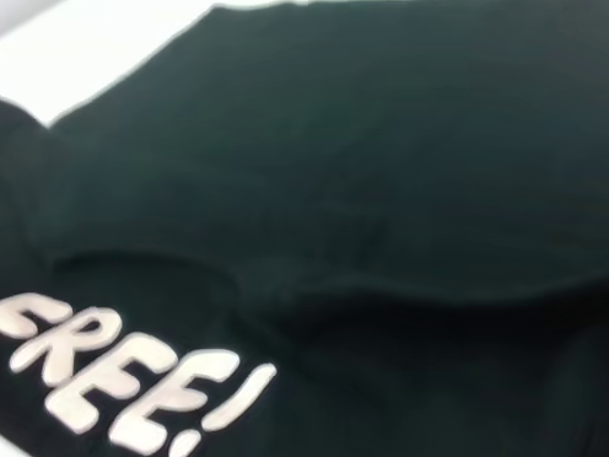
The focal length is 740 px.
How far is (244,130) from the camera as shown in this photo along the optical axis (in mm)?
494

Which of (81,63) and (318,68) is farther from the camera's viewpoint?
(81,63)

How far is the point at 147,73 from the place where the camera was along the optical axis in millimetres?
628

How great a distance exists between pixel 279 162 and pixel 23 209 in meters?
0.169

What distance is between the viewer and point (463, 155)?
0.404m

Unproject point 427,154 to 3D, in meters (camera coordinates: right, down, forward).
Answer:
(0.069, -0.041, 0.413)

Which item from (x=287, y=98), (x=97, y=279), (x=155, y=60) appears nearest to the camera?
(x=97, y=279)

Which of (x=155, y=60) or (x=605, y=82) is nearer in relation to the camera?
(x=605, y=82)

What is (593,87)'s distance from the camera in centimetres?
42.0

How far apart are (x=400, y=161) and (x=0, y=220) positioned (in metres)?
0.259

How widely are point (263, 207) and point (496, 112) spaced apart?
0.145m

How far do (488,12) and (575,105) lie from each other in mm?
151

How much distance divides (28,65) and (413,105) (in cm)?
44.7

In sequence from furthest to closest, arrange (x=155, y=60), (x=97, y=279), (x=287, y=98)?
(x=155, y=60), (x=287, y=98), (x=97, y=279)

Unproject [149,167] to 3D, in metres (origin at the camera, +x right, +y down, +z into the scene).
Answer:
(-0.099, -0.039, 0.477)

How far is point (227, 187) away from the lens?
43.5 centimetres

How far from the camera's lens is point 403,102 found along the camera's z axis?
0.464 m

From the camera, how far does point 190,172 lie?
45.9 centimetres

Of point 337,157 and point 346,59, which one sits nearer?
point 337,157

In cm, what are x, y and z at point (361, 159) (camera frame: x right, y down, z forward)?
(3.3, -4.0, 42.8)

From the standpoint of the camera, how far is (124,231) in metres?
0.422

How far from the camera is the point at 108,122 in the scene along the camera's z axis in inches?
22.29

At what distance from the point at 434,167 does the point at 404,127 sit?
0.048m
